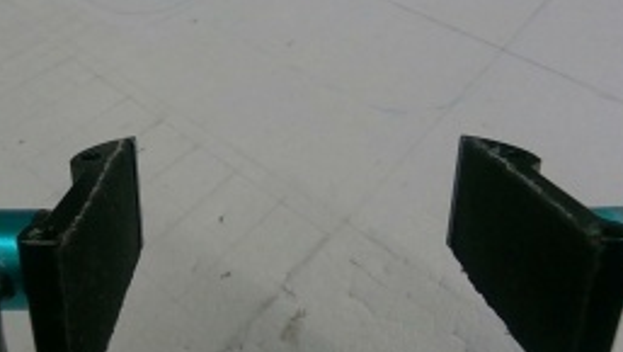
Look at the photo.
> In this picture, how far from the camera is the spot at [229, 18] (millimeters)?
around 241 mm
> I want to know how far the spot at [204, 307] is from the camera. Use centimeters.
around 14.7 cm
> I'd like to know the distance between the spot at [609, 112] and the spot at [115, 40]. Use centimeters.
around 20.5 cm
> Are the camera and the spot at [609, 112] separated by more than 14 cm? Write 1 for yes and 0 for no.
1
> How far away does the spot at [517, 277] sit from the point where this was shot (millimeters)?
around 87 mm
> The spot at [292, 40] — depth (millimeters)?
around 235 mm
